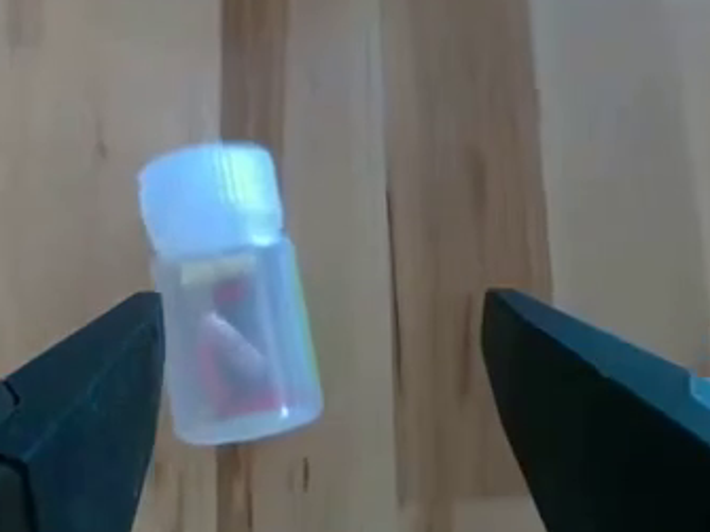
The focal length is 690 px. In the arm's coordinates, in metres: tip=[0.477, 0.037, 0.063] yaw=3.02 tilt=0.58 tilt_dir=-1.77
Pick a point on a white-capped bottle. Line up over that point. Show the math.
White-capped bottle: at (244, 391)
Spot straight below the gripper: (306, 327)
Error right in the picture ≈ -0.014 m
Error up in the picture ≈ -0.013 m
Picture right, in the arm's axes = (cos(yaw), sin(yaw)) = (cos(3.02), sin(3.02)) = (-0.993, 0.121)
Picture up, in the arm's axes = (-sin(yaw), cos(yaw)) = (-0.121, -0.993)
Move = error right · picture right + error up · picture up = -0.014 · (-0.993, 0.121) + (-0.013) · (-0.121, -0.993) = (0.015, 0.011) m
New position = tip + move = (0.477, 0.037) + (0.015, 0.011) = (0.492, 0.048) m
Distance to move = √(0.015² + 0.011²) = 0.019 m
Lined up already (within 0.02 m)? 0.019 < 0.02, so yes
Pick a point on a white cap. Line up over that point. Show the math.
White cap: at (210, 208)
Spot straight below the gripper: (306, 327)
Error right in the picture ≈ -0.021 m
Error up in the picture ≈ 0.025 m
Picture right, in the arm's axes = (cos(yaw), sin(yaw)) = (cos(3.02), sin(3.02)) = (-0.993, 0.121)
Picture up, in the arm's axes = (-sin(yaw), cos(yaw)) = (-0.121, -0.993)
Move = error right · picture right + error up · picture up = -0.021 · (-0.993, 0.121) + 0.025 · (-0.121, -0.993) = (0.018, -0.027) m
New position = tip + move = (0.477, 0.037) + (0.018, -0.027) = (0.495, 0.010) m
Distance to move = √(0.018² + (-0.027)²) = 0.032 m
Lined up already (within 0.02 m)? 0.032 ≥ 0.02, so no
